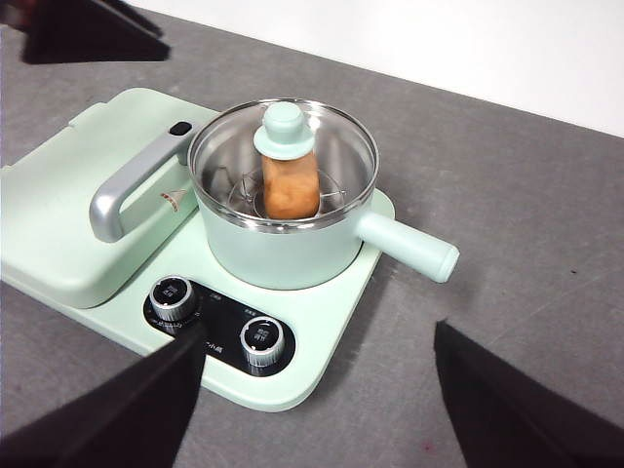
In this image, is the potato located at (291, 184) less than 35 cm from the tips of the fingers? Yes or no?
Yes
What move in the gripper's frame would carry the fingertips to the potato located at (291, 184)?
Move 2 cm left, 2 cm down and 25 cm forward.
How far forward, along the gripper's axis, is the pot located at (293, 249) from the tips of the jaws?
21 cm from the fingertips.
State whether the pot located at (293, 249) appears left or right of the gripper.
The answer is left.
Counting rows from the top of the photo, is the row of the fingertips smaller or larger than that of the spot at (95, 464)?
The row number is smaller for the fingertips.
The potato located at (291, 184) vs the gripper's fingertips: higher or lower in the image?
The potato located at (291, 184) is higher in the image.
